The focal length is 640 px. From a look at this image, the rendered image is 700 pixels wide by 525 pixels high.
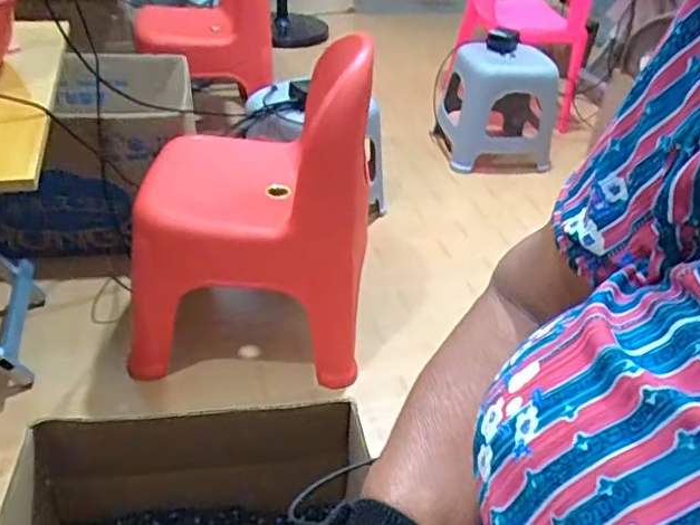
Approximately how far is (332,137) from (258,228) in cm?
17.7

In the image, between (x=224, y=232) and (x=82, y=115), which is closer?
(x=224, y=232)

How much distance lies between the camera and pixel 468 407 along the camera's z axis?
12.58 inches

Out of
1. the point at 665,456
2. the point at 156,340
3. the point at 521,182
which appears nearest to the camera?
the point at 665,456

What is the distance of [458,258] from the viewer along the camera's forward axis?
154.8cm

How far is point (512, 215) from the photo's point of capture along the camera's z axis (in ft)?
5.661

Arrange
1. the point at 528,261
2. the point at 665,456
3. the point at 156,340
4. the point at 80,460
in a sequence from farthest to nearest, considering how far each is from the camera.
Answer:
the point at 156,340 > the point at 80,460 > the point at 528,261 > the point at 665,456

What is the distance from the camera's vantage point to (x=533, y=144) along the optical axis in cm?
186.8

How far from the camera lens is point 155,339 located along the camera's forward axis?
111.0 cm

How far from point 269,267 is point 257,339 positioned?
0.787 feet

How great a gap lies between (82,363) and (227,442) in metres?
0.548

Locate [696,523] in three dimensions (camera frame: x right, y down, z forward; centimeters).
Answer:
(9.1, 6.8, 16.9)

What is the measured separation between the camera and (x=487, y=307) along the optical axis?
0.365 meters

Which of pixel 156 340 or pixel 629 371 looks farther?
pixel 156 340

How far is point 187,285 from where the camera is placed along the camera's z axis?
103.3cm

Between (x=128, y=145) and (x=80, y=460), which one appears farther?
(x=128, y=145)

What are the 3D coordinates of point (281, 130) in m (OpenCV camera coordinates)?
(-0.142, -0.275, 1.321)

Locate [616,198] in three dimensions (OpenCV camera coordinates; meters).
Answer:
(0.109, -0.026, 0.262)

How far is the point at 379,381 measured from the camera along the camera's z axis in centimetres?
116.6

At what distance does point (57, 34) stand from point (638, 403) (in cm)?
103.6

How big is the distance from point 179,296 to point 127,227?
0.353 meters

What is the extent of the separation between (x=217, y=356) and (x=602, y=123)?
4.630ft

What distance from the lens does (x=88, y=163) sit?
1.136 metres
